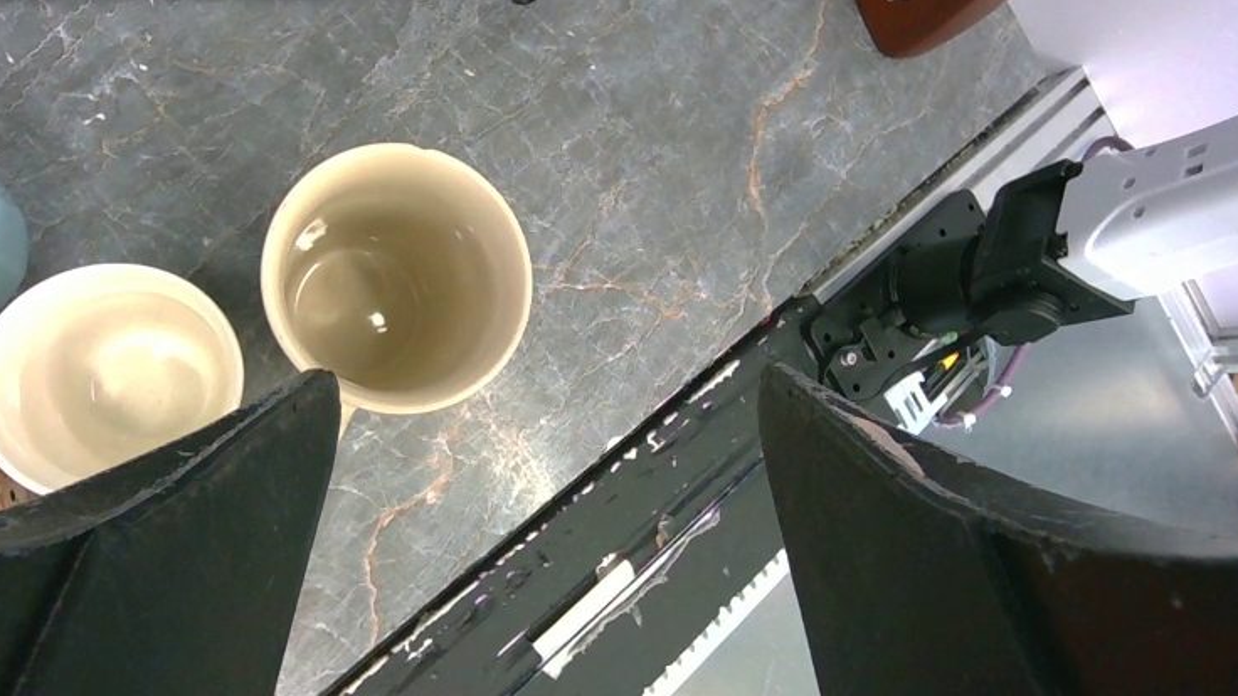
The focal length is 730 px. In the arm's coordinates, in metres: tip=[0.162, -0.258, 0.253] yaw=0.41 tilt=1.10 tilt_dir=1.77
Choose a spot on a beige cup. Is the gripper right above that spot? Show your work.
Beige cup: pixel (397, 268)
Where the gripper would land: (431, 401)
Gap right in the picture: about 0.009 m (as if seen from straight overhead; perspective puts the point's pixel left of the landing spot)
Gap up in the picture: about 0.071 m
Picture right, in the arm's axes = (cos(yaw), sin(yaw)) = (cos(0.41), sin(0.41)) = (0.917, 0.399)
Picture up, in the arm's axes = (-sin(yaw), cos(yaw)) = (-0.399, 0.917)
Move = gap right * picture right + gap up * picture up = 0.009 * (0.917, 0.399) + 0.071 * (-0.399, 0.917) = (-0.020, 0.069) m
Goal = tip + move = (0.162, -0.258) + (-0.020, 0.069) = (0.142, -0.189) m
Length of the move = sqrt((-0.020)^2 + 0.069^2) = 0.072 m
Lined up (within 0.02 m)? 0.072 >= 0.02, so no
